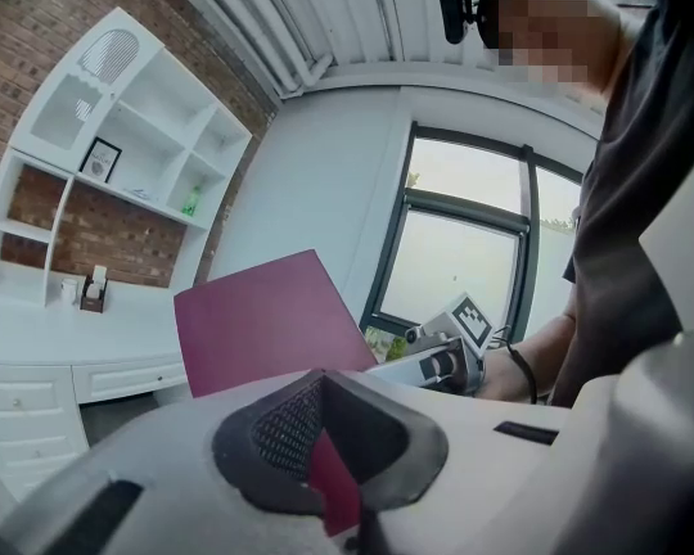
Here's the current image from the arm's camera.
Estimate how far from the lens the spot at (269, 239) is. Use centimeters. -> 116.3
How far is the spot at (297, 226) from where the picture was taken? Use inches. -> 44.5
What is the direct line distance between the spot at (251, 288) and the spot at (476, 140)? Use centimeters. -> 191.6
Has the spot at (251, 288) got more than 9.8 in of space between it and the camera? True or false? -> false
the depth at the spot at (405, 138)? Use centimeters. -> 107.4
